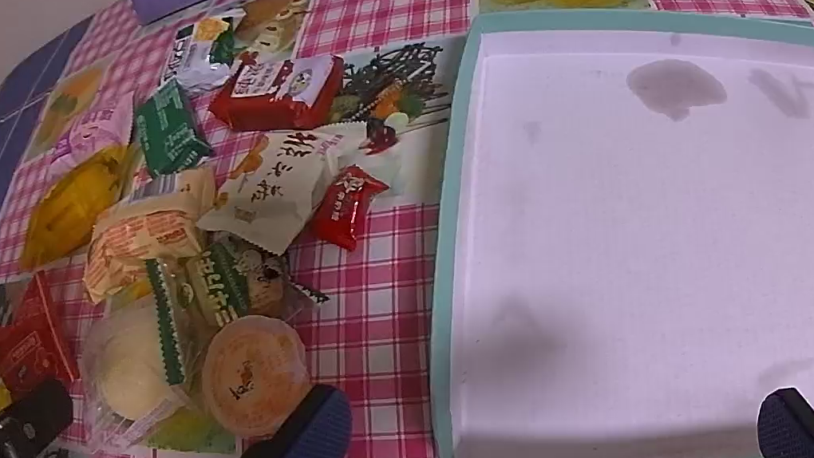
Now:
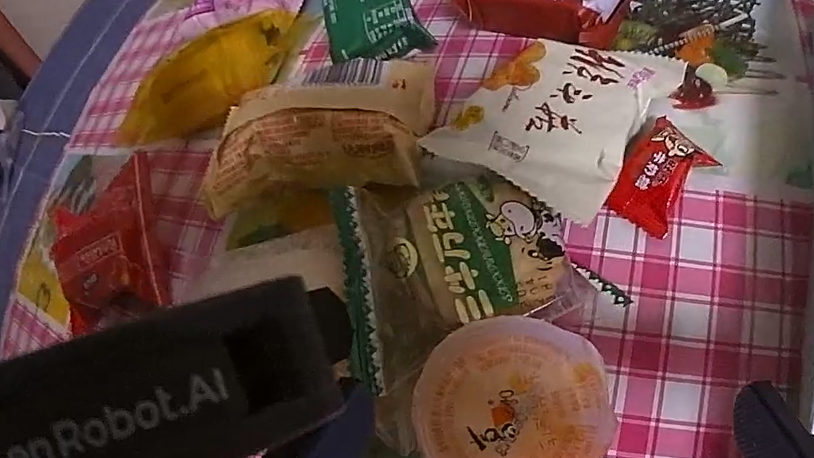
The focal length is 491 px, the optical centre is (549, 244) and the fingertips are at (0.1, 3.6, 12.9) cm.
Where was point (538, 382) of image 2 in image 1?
[260, 352]
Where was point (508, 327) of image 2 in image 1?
[242, 324]
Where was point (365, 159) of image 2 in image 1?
[172, 243]
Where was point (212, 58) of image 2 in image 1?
[73, 193]
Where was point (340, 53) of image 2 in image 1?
[154, 172]
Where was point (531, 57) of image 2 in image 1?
[259, 149]
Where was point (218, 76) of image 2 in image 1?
[80, 205]
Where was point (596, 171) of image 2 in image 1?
[292, 217]
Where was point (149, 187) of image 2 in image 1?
[50, 297]
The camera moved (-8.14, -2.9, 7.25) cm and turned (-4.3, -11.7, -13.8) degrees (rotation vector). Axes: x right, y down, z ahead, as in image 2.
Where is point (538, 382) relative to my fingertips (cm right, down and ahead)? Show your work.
Match in image 1: (260, 352)
Lens distortion: too large to triangulate
Depth ≈ 11.7 cm
Right of the camera = (x - centre x) · depth / focal length = (538 - 549) · 11.7 / 491 = -0.3 cm
Down from the camera = (y - centre y) · depth / focal length = (382 - 244) · 11.7 / 491 = 3.3 cm
From the fingertips = (right, down, depth) - fingertips = (-0.3, 3.3, 11.7) - (0.1, 3.6, 12.9) = (-0.4, -0.3, -1.2) cm
Is that point where the fingertips would close? yes
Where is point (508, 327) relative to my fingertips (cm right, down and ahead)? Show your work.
Match in image 1: (242, 324)
Lens distortion: too large to triangulate
Depth ≈ 12.4 cm
Right of the camera = (x - centre x) · depth / focal length = (508 - 549) · 12.4 / 491 = -1.0 cm
Down from the camera = (y - centre y) · depth / focal length = (327 - 244) · 12.4 / 491 = 2.1 cm
From the fingertips = (right, down, depth) - fingertips = (-1.0, 2.1, 12.4) - (0.1, 3.6, 12.9) = (-1.1, -1.5, -0.5) cm
Is that point where the fingertips would close? maybe
